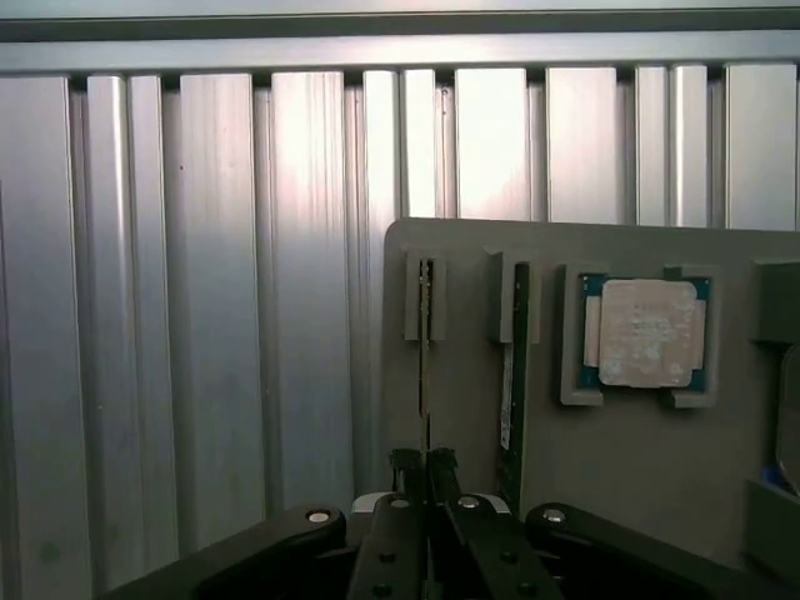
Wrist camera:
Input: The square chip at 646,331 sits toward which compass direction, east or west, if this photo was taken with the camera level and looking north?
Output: East
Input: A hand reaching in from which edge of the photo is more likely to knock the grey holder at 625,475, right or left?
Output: Right
